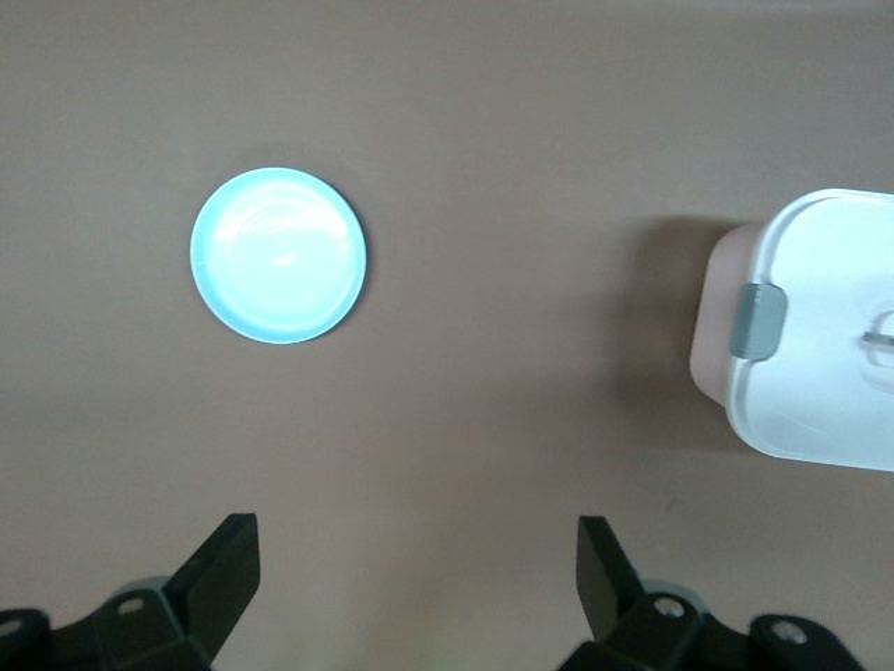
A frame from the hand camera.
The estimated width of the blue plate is 185mm.
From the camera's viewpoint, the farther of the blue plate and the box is the blue plate.
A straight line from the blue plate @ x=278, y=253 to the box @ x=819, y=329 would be 520mm long.
